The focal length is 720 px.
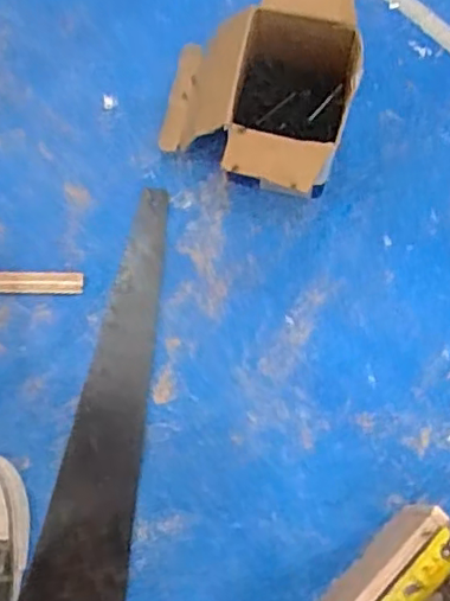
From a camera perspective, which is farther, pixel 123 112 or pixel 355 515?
pixel 123 112

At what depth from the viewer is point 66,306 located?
0.642 m

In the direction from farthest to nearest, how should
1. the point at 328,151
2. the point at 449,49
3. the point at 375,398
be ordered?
the point at 449,49 > the point at 375,398 > the point at 328,151

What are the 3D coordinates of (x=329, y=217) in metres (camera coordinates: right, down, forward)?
(0.096, -0.076, 0.659)

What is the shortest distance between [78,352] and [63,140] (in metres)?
0.210

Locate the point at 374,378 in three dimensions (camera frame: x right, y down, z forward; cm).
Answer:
(12.9, 6.7, 62.9)

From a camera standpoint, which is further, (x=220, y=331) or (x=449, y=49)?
(x=449, y=49)

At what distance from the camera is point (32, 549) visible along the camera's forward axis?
591mm

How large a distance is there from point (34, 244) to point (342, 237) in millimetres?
283

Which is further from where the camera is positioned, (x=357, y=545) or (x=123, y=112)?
(x=123, y=112)

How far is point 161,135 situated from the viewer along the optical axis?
0.642 metres

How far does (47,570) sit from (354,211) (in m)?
0.403

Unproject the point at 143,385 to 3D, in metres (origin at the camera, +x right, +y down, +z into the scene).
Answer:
(-0.071, 0.074, 0.628)

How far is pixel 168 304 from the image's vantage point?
639 millimetres

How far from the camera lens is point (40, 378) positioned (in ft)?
2.063

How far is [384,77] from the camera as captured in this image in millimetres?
692

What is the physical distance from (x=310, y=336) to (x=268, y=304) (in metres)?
0.047

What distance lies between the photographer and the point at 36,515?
1.966 ft

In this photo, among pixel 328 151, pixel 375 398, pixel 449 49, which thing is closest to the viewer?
pixel 328 151

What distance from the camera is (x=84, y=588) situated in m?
0.579

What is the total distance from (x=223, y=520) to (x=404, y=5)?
1.710 feet

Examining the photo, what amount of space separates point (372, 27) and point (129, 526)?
51.5 centimetres

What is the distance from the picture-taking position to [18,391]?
0.625 meters
